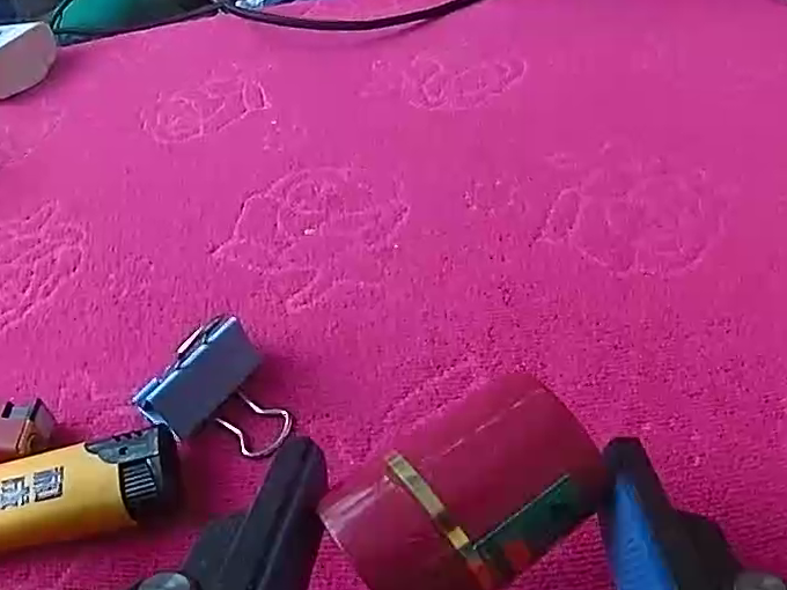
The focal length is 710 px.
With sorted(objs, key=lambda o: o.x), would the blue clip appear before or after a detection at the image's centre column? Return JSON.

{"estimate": "before"}

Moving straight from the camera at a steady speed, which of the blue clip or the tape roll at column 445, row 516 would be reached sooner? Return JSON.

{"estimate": "the tape roll"}

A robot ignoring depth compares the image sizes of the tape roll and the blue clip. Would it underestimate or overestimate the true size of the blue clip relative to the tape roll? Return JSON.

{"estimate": "underestimate"}

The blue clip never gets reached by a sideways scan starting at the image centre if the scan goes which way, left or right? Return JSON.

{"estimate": "right"}

